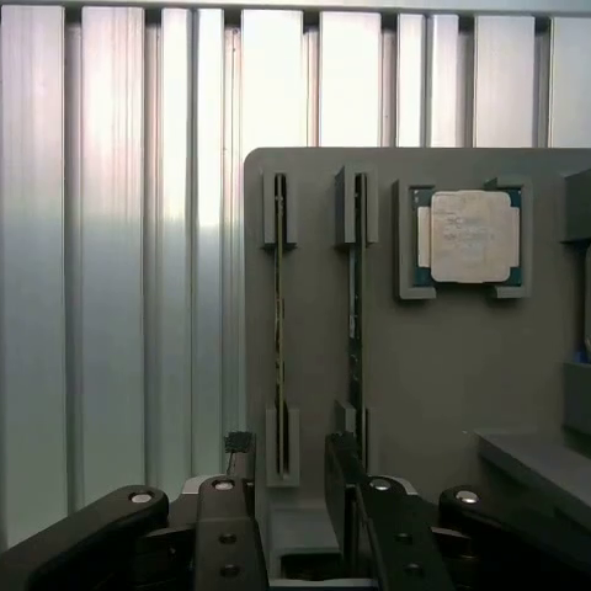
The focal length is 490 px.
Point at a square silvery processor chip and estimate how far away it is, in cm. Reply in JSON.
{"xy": [474, 240], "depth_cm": 22.8}
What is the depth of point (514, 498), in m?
0.24
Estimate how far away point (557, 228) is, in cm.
24.2
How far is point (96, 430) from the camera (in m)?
0.25
